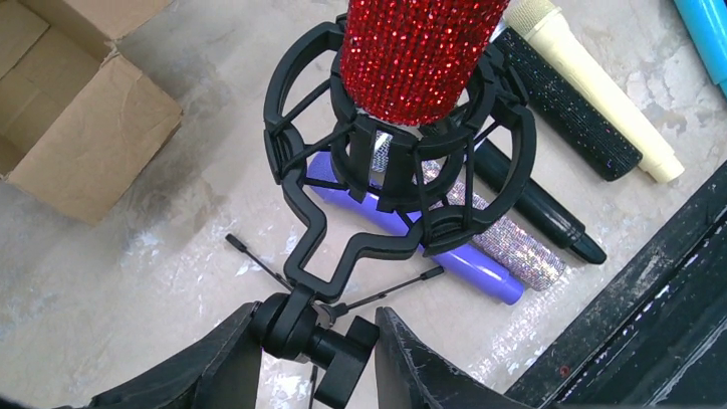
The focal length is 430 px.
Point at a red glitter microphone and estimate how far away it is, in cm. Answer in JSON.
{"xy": [415, 42], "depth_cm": 10.5}
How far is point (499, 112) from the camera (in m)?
0.159
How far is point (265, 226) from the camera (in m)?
0.438
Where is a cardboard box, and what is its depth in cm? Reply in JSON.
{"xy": [62, 131], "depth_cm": 31.0}
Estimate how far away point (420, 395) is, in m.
0.075
